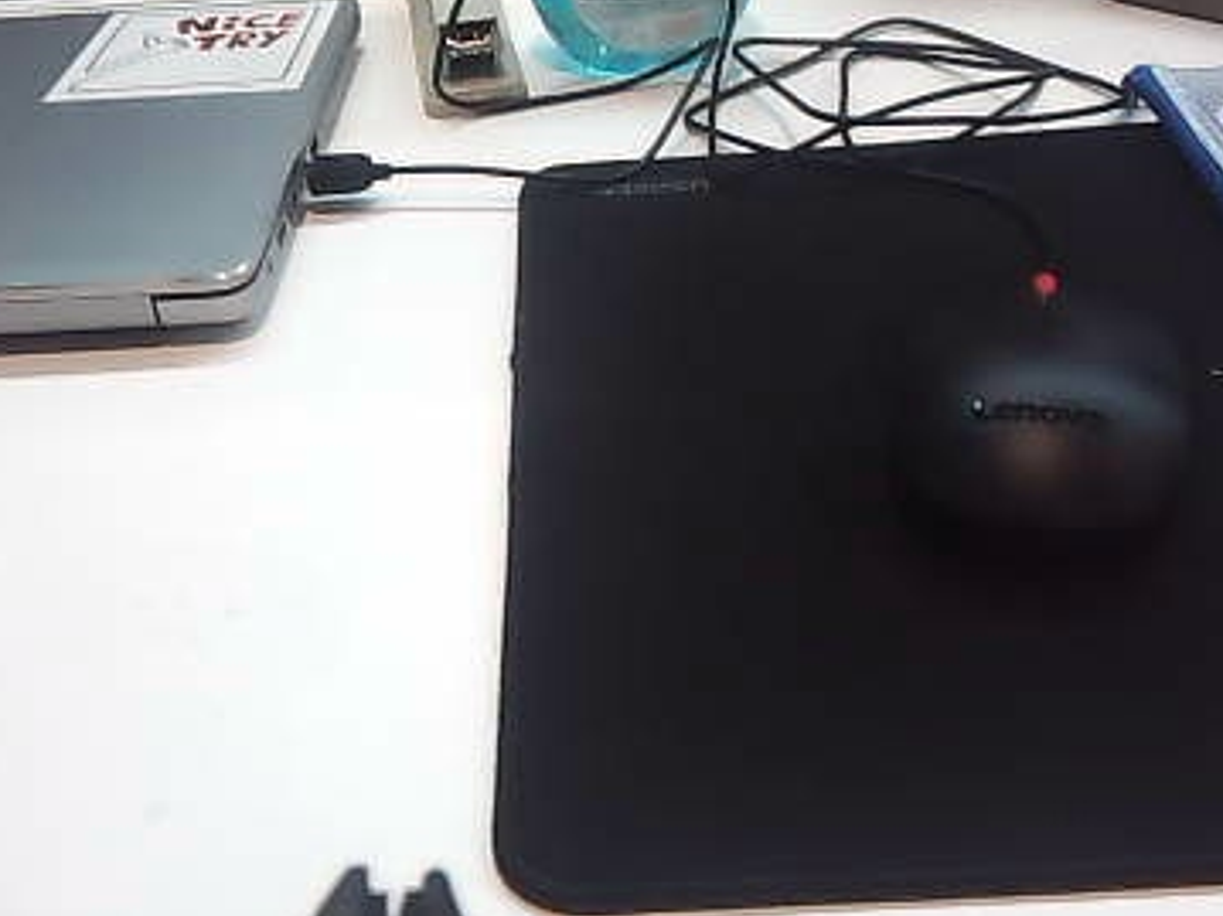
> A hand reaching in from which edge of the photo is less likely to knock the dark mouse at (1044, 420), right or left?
left
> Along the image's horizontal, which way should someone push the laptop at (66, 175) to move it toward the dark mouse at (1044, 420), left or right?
right
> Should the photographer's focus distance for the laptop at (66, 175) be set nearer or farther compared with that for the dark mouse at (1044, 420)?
farther
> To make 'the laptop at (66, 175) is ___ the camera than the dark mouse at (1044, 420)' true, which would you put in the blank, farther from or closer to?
farther from
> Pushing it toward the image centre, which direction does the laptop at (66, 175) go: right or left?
right
